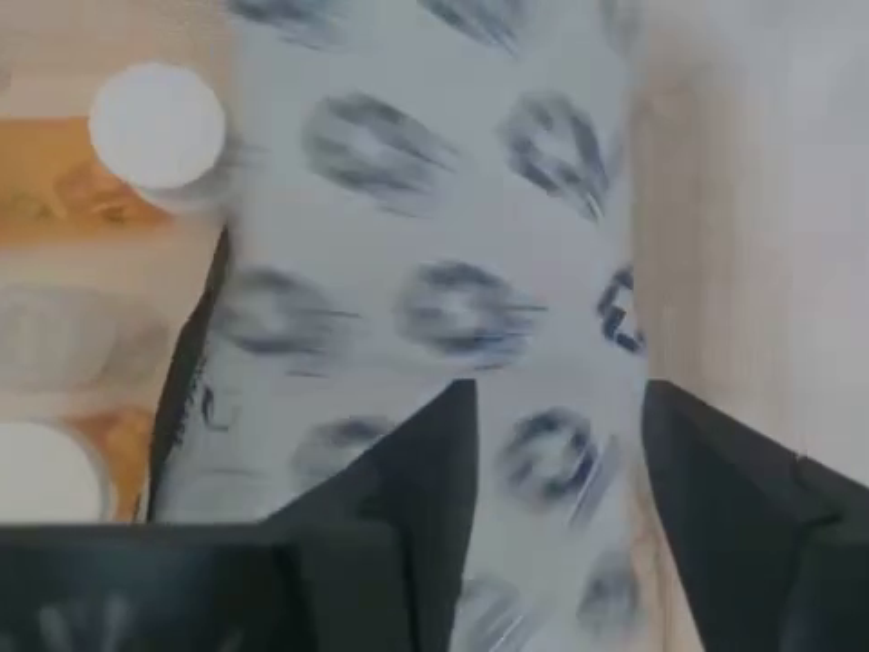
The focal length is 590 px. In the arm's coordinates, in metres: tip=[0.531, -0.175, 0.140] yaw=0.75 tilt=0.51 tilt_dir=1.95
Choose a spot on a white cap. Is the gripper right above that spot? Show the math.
White cap: pixel (6, 459)
Spot straight below the gripper: (468, 409)
Gap right in the image ≈ -0.120 m
Gap up in the image ≈ -0.010 m
Image right, in the arm's axes = (cos(yaw), sin(yaw)) = (cos(0.75), sin(0.75)) = (0.732, 0.682)
Image up, in the arm's axes = (-sin(yaw), cos(yaw)) = (-0.682, 0.732)
Move = gap right × image right + gap up × image up = -0.120 × (0.732, 0.682) + (-0.010) × (-0.682, 0.732) = (-0.081, -0.089) m
Goal = tip + move = (0.531, -0.175) + (-0.081, -0.089) = (0.450, -0.264) m
Distance to move = √((-0.081)² + (-0.089)²) = 0.120 m
Lined up (within 0.02 m)? 0.120 ≥ 0.02, so no
